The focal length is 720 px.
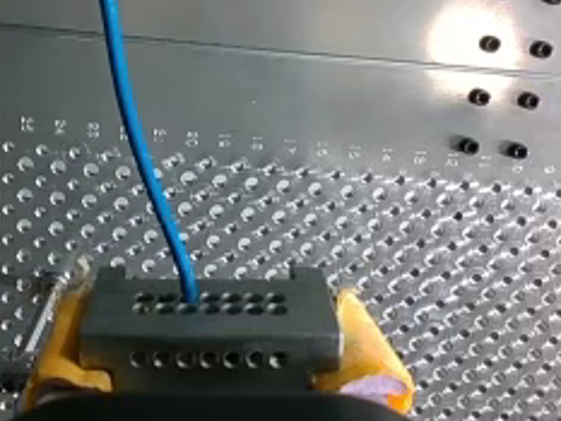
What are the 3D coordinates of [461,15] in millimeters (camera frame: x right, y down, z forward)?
(103, -112, 433)

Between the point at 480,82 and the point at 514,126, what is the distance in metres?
0.035

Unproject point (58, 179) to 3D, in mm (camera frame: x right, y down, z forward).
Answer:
(-136, -19, 433)

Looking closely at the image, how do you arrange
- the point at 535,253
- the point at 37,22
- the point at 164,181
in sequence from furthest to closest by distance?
the point at 535,253, the point at 164,181, the point at 37,22

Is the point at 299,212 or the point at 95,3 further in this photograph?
the point at 299,212

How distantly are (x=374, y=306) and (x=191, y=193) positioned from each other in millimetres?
142

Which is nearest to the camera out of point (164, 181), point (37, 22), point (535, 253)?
point (37, 22)

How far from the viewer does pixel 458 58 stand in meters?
0.441

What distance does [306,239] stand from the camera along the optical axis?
18.26 inches

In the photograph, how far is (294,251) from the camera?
46.6 cm

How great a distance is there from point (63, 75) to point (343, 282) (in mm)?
218

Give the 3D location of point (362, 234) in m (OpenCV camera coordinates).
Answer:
(0.051, 0.015, 0.468)

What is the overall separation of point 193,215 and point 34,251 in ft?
0.341

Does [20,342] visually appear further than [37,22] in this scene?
Yes

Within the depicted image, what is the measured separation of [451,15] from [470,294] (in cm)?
17.8

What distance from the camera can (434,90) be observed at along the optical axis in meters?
0.445

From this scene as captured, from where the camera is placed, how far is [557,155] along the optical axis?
466 mm

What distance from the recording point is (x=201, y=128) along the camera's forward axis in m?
0.435

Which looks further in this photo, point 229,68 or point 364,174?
point 364,174

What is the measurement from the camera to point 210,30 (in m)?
0.418

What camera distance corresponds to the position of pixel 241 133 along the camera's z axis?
0.439 m

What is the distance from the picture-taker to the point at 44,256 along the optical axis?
0.447 m

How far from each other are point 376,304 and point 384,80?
145 millimetres
